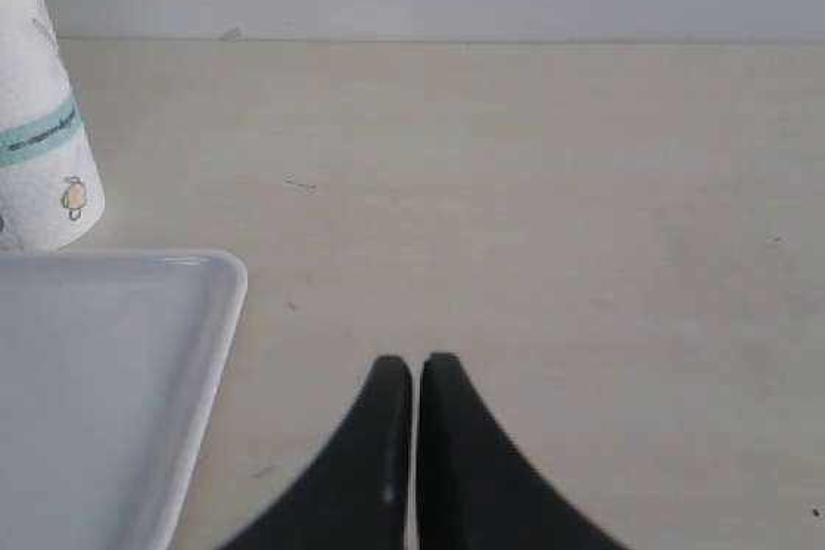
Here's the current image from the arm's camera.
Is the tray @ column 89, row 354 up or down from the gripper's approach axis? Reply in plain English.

In the end effector's frame, the vertical direction toward the tray @ column 89, row 354 is down.

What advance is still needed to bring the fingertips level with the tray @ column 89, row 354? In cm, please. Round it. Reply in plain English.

The forward distance from the fingertips along the gripper's pointing direction to the tray @ column 89, row 354 is 21 cm.

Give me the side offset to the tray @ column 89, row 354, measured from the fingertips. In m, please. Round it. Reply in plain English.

The left/right gap between the gripper fingers and the tray @ column 89, row 354 measures 0.16 m left.

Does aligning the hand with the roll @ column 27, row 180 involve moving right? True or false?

false

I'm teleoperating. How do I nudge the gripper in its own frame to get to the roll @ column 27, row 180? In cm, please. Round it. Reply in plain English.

Using the gripper's own axes, the move from the fingertips to the roll @ column 27, row 180 is 21 cm left, 5 cm down and 28 cm forward.

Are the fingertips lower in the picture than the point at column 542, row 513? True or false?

False.

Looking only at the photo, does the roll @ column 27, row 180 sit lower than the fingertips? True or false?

False.

